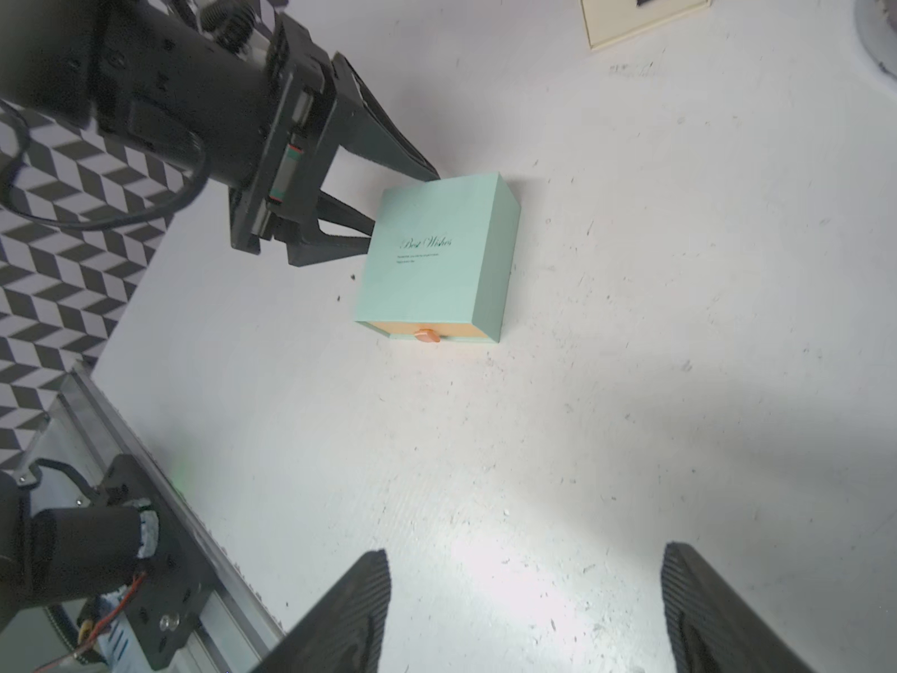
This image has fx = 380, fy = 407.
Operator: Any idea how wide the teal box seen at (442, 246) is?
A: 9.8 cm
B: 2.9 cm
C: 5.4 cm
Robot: A: 9.8 cm
